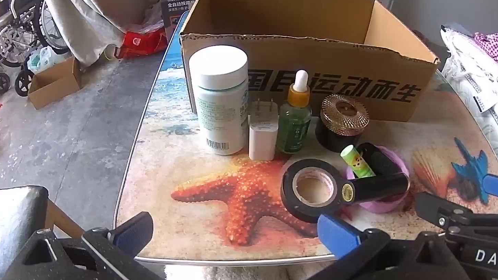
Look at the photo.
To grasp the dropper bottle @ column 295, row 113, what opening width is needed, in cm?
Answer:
3.3 centimeters.
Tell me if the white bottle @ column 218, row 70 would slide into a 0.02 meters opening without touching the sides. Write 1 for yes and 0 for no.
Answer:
0
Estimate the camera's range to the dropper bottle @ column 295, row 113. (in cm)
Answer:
25.0 centimeters.
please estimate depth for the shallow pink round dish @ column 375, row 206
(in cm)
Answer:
23.1 centimeters.
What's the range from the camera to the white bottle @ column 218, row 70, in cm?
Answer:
21.1 centimeters.
